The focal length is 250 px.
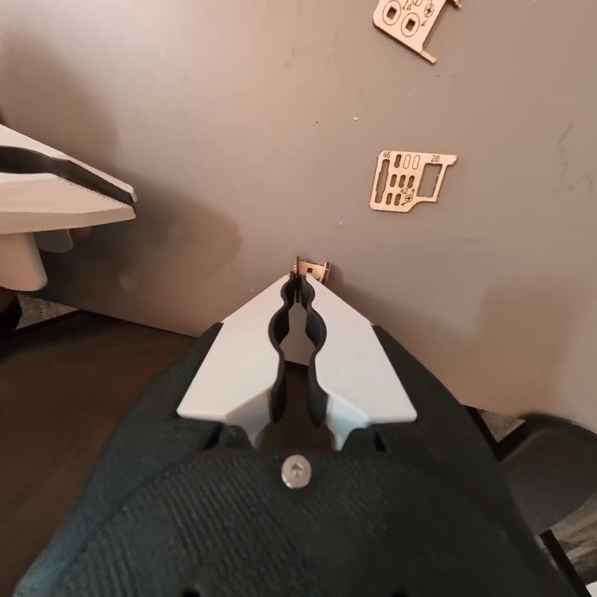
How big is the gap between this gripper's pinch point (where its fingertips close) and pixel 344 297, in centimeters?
3.8

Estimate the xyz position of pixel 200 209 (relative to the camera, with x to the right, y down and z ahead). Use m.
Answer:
(-0.060, -0.054, 0.152)

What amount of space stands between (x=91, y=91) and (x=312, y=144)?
116 millimetres

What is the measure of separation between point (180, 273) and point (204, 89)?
0.106m

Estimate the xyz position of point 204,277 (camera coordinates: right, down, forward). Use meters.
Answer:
(-0.066, -0.015, 0.175)

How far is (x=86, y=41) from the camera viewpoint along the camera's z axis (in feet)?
0.392

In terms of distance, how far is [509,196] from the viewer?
0.434ft

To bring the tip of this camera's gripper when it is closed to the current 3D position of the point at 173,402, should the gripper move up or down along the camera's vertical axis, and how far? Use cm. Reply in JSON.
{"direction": "down", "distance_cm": 4.2}

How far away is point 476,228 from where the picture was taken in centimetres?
14.2

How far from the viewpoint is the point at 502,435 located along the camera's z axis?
0.720ft

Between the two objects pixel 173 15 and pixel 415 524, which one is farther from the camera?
pixel 173 15

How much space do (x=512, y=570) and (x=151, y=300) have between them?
0.691 feet

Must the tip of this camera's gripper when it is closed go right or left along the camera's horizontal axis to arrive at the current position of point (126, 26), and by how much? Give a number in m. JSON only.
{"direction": "left", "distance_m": 0.079}

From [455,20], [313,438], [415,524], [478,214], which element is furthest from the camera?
[313,438]

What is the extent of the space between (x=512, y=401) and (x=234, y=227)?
248 mm

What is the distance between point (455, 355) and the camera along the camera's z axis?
184 millimetres

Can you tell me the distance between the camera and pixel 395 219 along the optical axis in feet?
0.471

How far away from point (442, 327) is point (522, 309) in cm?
4.8

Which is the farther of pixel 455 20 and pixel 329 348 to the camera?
pixel 455 20

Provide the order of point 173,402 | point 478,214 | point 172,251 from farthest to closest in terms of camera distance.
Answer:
1. point 172,251
2. point 478,214
3. point 173,402

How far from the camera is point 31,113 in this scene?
136 mm

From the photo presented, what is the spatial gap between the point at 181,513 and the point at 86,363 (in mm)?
170

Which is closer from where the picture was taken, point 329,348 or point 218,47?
point 329,348

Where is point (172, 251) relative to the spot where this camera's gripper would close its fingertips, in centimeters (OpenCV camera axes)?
(-8.4, -1.7, 1.5)

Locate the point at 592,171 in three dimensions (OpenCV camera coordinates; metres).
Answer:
(0.145, -0.062, 0.123)

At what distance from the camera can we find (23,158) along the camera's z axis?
0.321 feet

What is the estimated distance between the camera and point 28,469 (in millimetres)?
112
